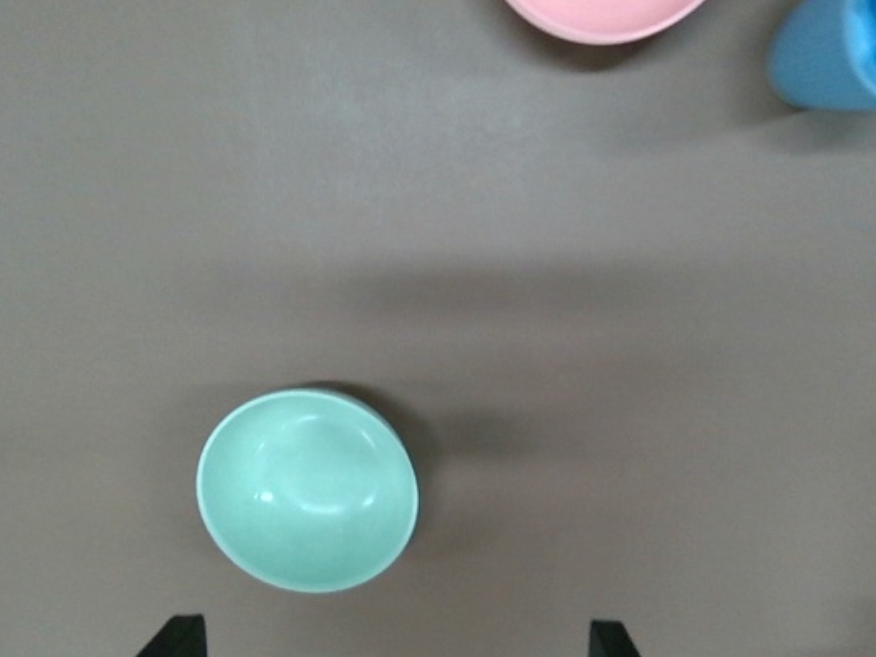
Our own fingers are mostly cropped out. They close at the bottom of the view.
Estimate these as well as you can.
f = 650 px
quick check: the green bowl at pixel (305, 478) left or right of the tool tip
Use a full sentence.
In this image, the green bowl at pixel (305, 478) sits on the gripper's left.
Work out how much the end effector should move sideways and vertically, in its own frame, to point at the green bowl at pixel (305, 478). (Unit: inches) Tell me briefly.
It's 3.2 inches to the left and 1.0 inches down.
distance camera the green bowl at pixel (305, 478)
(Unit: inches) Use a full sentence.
Relative to the camera, the green bowl at pixel (305, 478) sits at a depth of 17.3 inches.
